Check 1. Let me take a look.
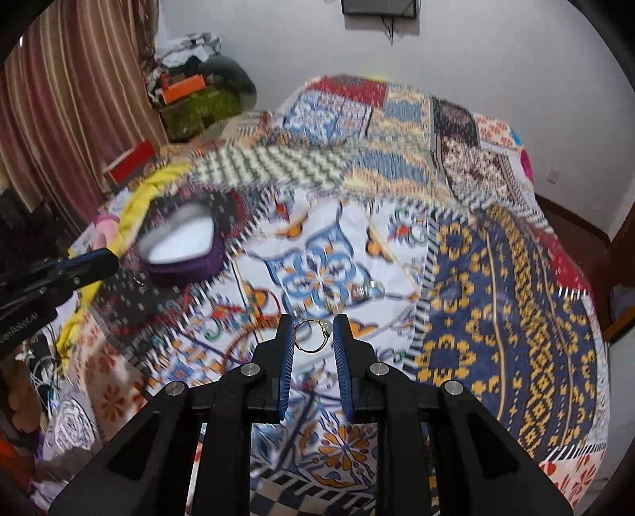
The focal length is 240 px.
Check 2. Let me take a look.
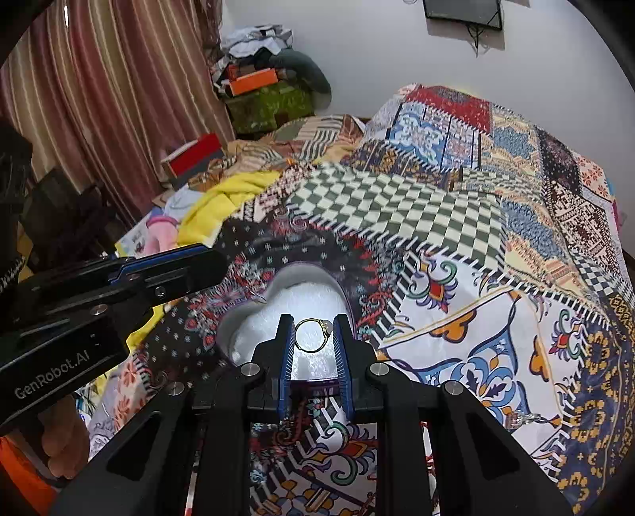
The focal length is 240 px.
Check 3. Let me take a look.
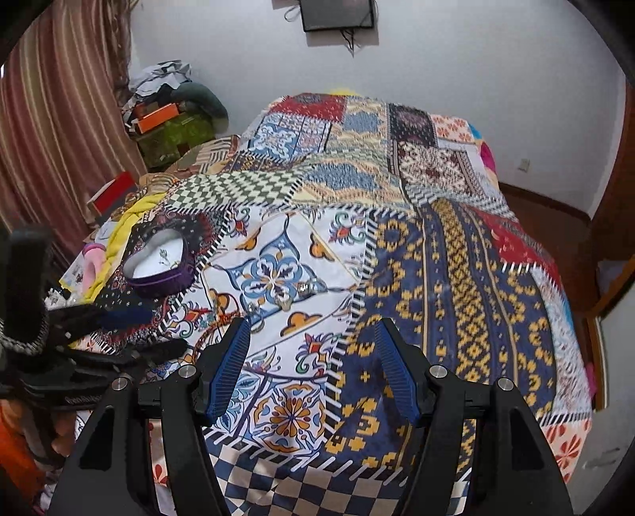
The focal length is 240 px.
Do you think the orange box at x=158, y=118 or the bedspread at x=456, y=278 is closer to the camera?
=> the bedspread
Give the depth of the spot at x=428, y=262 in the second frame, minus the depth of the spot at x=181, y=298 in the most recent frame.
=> -6.6 cm
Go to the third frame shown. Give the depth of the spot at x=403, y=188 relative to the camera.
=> approx. 44.6 cm
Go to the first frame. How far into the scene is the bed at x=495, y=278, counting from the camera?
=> approx. 16.4 cm
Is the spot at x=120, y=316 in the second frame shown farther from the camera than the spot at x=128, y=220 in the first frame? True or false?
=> false
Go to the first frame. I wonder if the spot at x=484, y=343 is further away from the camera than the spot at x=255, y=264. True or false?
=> false
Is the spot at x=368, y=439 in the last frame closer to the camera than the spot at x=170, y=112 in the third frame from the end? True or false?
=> true
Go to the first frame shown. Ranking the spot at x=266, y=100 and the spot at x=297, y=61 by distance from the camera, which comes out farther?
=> the spot at x=266, y=100
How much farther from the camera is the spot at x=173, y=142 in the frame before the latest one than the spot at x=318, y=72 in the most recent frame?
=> 20.1 cm
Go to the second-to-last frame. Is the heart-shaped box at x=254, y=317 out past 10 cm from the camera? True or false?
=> true
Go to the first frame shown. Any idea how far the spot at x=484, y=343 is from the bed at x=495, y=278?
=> approx. 6.6 cm
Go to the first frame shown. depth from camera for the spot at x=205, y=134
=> approx. 101.3 cm
